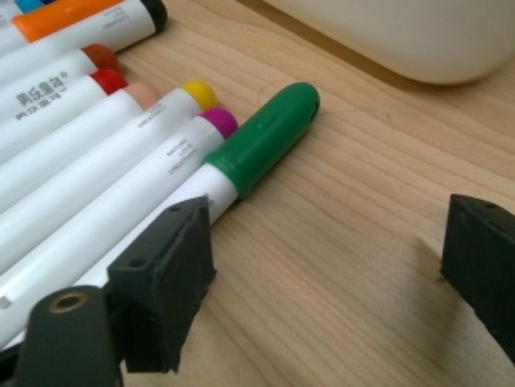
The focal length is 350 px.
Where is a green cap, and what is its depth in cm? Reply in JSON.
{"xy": [277, 126], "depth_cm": 11.3}
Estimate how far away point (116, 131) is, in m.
0.115
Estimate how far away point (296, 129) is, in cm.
11.8
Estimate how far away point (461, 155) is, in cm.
12.5
